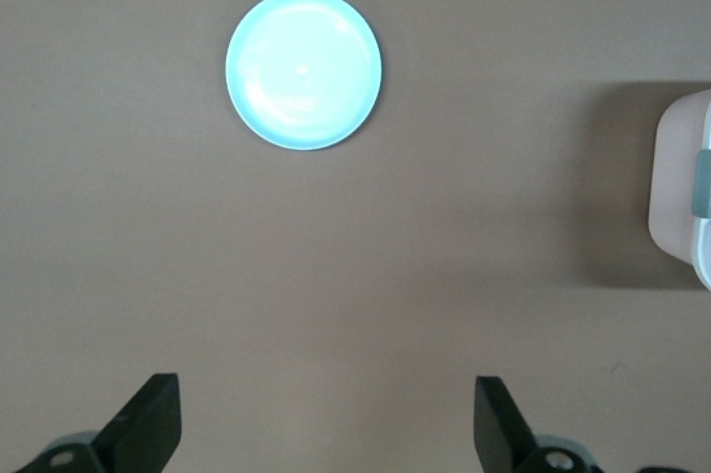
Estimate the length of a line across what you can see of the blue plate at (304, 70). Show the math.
Physical size ≈ 18.4 cm
Opposite edges: (226, 69), (380, 69)
Apparent size = 380 − 226 = 154 px
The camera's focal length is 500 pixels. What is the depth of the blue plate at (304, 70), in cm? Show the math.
Distance = focal length × physical size / apparent size = 500 × 18.4 / 154 = 59.7 cm
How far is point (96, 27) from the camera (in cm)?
61.0
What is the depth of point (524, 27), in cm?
59.7
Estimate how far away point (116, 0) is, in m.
0.60
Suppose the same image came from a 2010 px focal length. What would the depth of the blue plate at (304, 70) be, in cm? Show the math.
Distance = focal length × physical size / apparent size = 2010 × 18.4 / 154 = 240.2 cm
